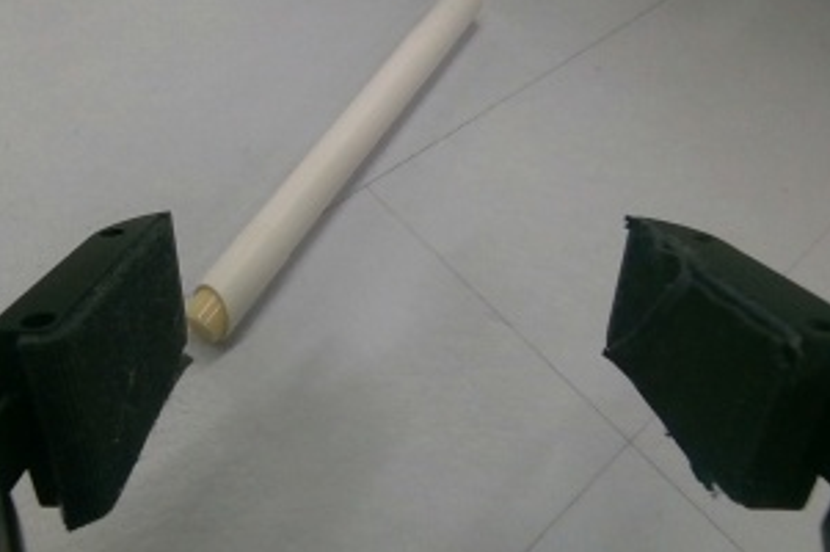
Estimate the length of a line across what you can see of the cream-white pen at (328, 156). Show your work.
True size ~ 1.2 cm
Edge pixels: (315, 146), (352, 174)
Apparent size = sqrt((352 - 315)**2 + (174 - 146)**2) = 46 px
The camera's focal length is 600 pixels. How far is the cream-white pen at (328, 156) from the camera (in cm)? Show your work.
Distance from the camera = focal length * true size / apparent size = 600 * 1.2 / 46 = 15.7 cm
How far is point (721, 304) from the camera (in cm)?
7.7
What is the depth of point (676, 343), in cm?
8.5
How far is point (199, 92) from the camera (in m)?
0.179
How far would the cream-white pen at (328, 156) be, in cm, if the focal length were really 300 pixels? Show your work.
Distance from the camera = focal length * true size / apparent size = 300 * 1.2 / 46 = 7.8 cm
